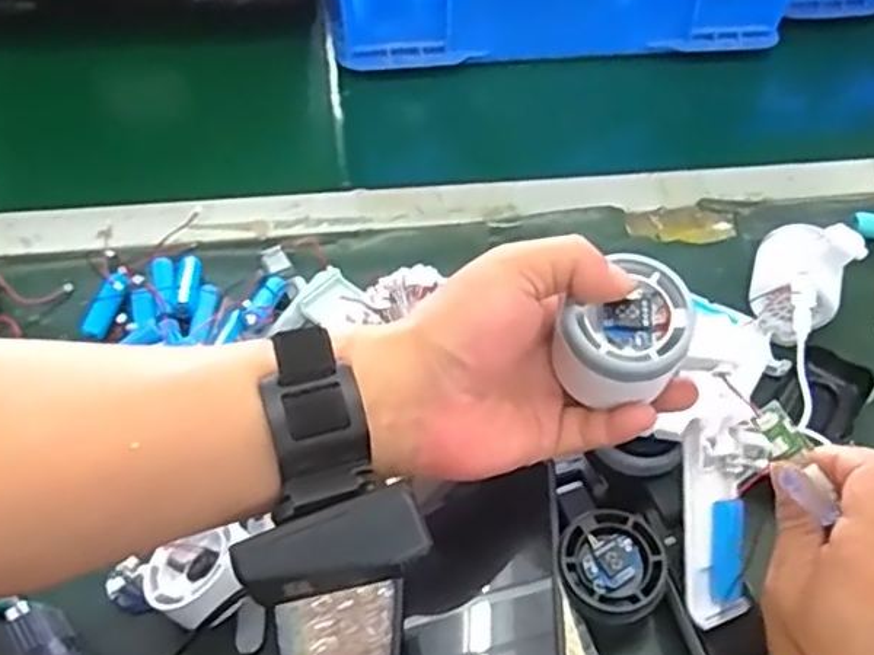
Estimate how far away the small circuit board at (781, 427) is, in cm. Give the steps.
Edges: (767, 404), (798, 458)
Actual size: about 2.9 cm
Size in the image = sqrt((798 - 767)^2 + (458 - 404)^2) = 62 px
Focal length: about 850 px
Distance from the camera = focal length * actual size / size in the image = 850 * 2.9 / 62 = 39.8 cm
